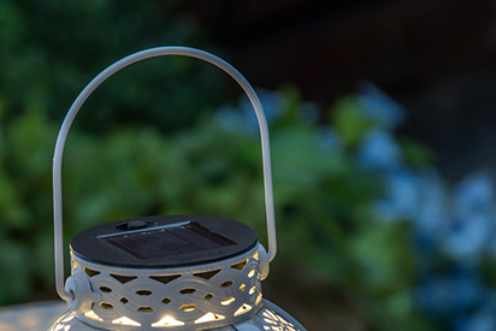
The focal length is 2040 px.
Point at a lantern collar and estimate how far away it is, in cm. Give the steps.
Location: (166, 273)
Edges: (65, 283), (260, 271)
Size in the image = sqrt((260 - 65)^2 + (283 - 271)^2) = 195 px
Physical size: about 8.1 cm
Distance = focal length * physical size / size in the image = 2040 * 8.1 / 195 = 84.7 cm
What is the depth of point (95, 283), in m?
0.850
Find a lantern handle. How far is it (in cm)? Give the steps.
Location: (111, 72)
Edges: (55, 190), (263, 111)
Size in the image = sqrt((263 - 55)^2 + (190 - 111)^2) = 222 px
Physical size: about 9.4 cm
Distance = focal length * physical size / size in the image = 2040 * 9.4 / 222 = 86.4 cm
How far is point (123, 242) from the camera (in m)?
0.863
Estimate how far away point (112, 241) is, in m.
0.865
